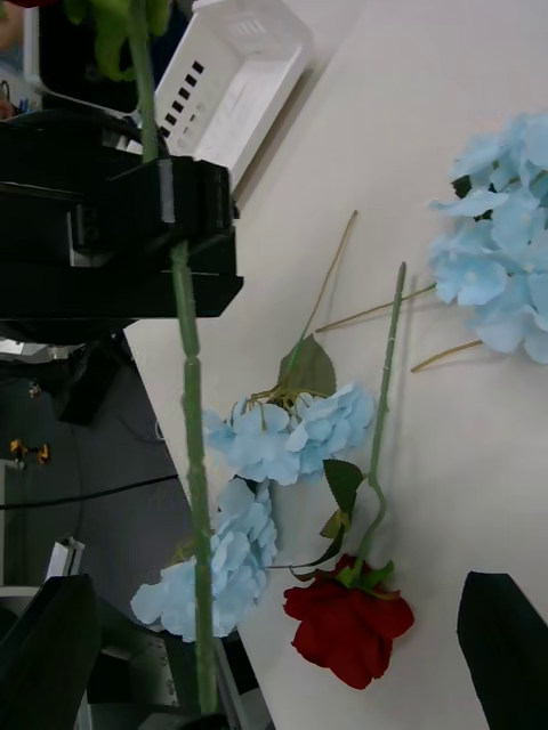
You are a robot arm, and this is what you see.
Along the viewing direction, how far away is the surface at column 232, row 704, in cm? 62
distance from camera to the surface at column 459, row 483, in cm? 33
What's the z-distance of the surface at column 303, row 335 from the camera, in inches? 18
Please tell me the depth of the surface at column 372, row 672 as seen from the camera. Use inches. 12
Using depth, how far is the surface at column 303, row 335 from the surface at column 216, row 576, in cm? 24
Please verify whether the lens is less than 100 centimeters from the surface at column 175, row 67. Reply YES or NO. YES
